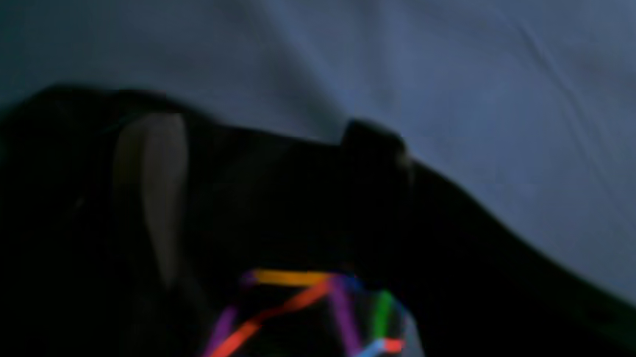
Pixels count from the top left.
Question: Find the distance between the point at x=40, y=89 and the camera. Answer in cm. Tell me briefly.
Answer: The point at x=40, y=89 has a depth from the camera of 21.3 centimeters.

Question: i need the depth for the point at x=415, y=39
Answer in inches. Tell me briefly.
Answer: The distance from the camera to the point at x=415, y=39 is 11.1 inches.

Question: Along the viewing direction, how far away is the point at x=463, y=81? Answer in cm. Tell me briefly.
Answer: From the lens, the point at x=463, y=81 is about 28.1 centimeters away.

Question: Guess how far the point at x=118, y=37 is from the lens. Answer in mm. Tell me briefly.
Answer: The distance between the lens and the point at x=118, y=37 is 233 millimeters.

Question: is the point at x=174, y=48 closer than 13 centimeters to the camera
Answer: no

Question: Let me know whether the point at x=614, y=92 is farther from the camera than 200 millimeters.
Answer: yes

